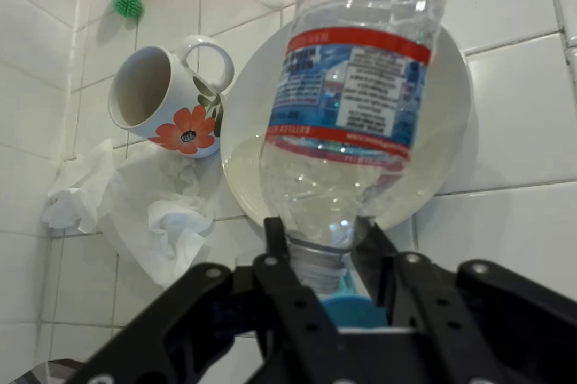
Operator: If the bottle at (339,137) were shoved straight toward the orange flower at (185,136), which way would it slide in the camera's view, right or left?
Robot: left
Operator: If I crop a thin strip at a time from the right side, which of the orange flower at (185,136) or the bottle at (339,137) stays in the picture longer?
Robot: the orange flower
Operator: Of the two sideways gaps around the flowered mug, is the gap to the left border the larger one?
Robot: no
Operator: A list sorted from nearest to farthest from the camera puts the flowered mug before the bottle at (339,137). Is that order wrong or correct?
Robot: wrong
